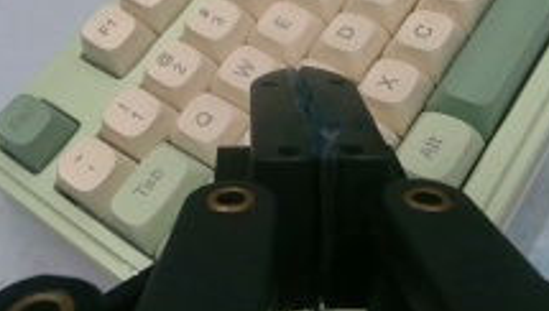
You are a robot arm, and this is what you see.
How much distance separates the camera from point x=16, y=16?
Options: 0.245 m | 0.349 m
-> 0.245 m
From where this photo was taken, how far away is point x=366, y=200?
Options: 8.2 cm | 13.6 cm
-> 8.2 cm
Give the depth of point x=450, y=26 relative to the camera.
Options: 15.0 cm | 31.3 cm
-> 15.0 cm
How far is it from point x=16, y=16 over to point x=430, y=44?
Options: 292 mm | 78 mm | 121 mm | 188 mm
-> 188 mm
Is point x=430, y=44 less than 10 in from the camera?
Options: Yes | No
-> Yes
